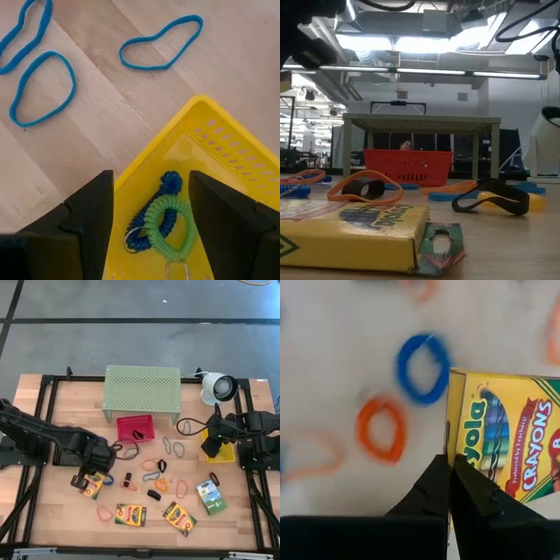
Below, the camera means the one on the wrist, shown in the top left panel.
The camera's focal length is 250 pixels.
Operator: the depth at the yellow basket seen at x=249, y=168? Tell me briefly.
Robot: Looking through the camera, the yellow basket seen at x=249, y=168 is about 18.3 cm away.
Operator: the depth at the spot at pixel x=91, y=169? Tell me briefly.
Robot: Looking through the camera, the spot at pixel x=91, y=169 is about 20.9 cm away.
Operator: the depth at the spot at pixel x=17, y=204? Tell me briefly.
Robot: Looking through the camera, the spot at pixel x=17, y=204 is about 20.7 cm away.
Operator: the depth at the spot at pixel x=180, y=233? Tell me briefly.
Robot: Looking through the camera, the spot at pixel x=180, y=233 is about 20.3 cm away.
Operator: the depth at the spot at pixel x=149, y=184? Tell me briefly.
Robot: Looking through the camera, the spot at pixel x=149, y=184 is about 20.5 cm away.
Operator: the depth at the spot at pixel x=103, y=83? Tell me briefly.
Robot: Looking through the camera, the spot at pixel x=103, y=83 is about 21.2 cm away.
